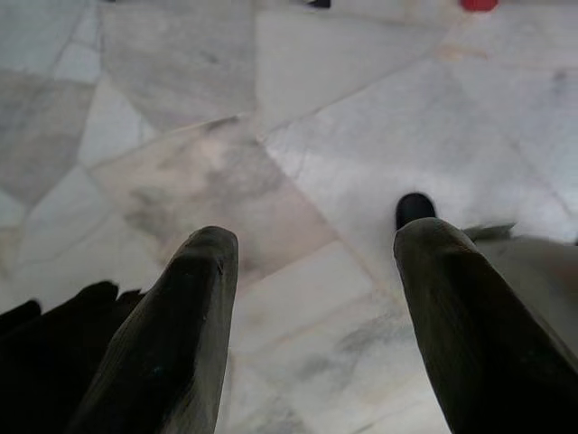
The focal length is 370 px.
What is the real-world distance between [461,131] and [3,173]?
37.50 inches

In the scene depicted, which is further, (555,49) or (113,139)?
(113,139)

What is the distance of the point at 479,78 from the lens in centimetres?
61.4

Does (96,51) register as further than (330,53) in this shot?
Yes

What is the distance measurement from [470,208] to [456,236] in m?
0.61

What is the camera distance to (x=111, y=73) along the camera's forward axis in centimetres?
72.6

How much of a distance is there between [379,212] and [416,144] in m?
0.13

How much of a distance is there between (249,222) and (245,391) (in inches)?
12.86

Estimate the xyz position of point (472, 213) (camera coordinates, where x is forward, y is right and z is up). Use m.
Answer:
(0.628, 0.312, 0.006)

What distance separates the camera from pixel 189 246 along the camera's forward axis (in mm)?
83

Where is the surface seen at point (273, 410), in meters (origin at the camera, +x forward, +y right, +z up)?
(0.703, -0.035, -0.372)

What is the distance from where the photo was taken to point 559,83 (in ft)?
1.96

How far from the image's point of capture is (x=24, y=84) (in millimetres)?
787

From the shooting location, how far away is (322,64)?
65.1cm

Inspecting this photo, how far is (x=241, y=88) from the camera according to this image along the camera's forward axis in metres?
0.68

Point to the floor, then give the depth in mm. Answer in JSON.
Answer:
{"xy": [298, 80], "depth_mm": 660}

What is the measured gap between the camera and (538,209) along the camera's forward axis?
61.4 centimetres

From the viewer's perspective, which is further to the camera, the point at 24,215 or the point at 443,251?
the point at 24,215
